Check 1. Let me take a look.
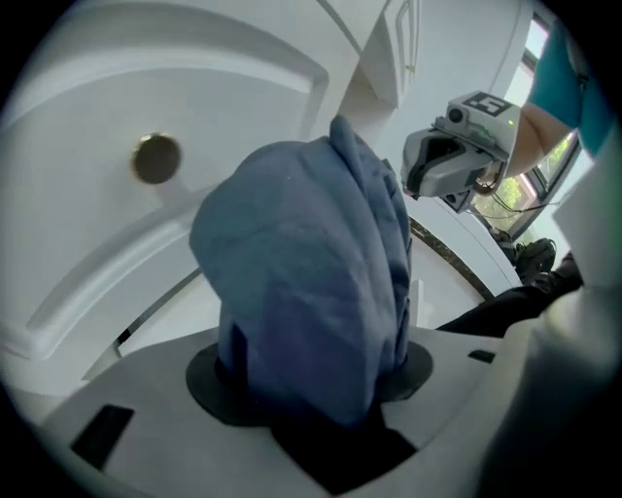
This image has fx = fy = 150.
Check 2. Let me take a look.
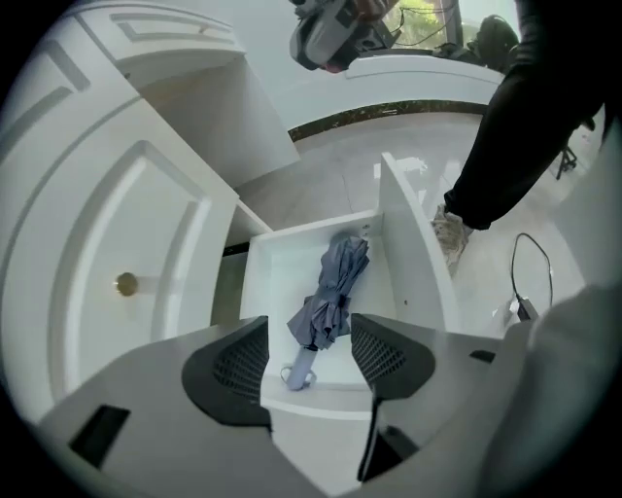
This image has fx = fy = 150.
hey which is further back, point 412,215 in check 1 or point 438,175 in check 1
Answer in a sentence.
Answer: Point 412,215 in check 1 is the more distant one.
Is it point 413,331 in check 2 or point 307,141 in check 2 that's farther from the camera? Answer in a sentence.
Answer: Point 307,141 in check 2 is more distant.
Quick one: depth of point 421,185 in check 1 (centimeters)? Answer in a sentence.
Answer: Point 421,185 in check 1 sits about 9.3 centimetres away.
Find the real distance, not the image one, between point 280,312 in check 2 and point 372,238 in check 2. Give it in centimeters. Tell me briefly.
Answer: Estimated: 29.0 centimetres.
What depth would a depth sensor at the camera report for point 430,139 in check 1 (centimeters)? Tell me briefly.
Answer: Looks like 11.3 centimetres.
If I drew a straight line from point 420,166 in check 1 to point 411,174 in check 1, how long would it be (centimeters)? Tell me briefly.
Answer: Roughly 1.3 centimetres in a straight line.
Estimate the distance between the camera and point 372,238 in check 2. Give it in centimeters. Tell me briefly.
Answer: Roughly 33.4 centimetres.
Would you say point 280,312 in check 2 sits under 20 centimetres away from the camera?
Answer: Nope.
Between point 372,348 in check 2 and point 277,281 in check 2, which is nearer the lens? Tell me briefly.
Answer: point 372,348 in check 2
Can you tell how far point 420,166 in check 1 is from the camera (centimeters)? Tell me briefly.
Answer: About 9.7 centimetres from the camera.
